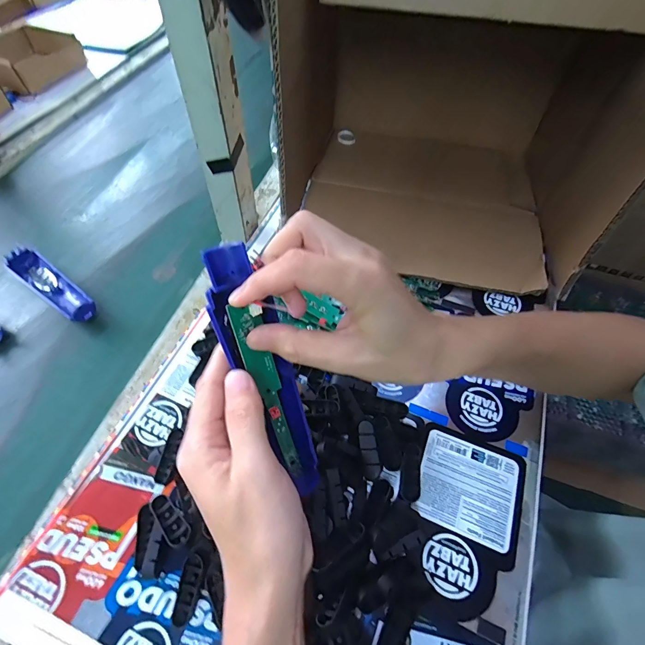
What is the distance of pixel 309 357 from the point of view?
0.211 m

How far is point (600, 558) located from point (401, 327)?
1.049 feet

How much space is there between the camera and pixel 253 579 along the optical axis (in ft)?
0.579

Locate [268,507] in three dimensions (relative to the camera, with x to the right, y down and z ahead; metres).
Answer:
(-0.027, 0.094, 0.181)

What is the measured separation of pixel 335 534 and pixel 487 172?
65.3cm

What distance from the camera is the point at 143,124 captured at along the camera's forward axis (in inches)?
25.78

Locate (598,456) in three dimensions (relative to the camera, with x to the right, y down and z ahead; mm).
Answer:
(561, 274, 726)

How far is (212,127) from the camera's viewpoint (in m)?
0.358

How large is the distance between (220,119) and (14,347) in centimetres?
34.9

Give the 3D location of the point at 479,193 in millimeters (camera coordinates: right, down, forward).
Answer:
(305, -251, 695)

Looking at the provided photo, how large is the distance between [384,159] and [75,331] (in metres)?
0.600

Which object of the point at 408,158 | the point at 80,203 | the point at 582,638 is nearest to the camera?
the point at 582,638

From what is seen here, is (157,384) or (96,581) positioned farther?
(157,384)

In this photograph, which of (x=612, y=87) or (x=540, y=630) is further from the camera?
(x=612, y=87)

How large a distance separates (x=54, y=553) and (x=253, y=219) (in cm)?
39.8

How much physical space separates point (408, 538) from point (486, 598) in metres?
0.072

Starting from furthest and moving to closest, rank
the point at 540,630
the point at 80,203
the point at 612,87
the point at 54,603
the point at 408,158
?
the point at 408,158
the point at 80,203
the point at 612,87
the point at 540,630
the point at 54,603

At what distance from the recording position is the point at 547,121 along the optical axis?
21.00 inches

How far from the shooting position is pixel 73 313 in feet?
1.363

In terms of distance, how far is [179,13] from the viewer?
28.5cm

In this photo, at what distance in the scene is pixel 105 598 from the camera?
0.273 metres

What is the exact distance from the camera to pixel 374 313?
0.633 feet
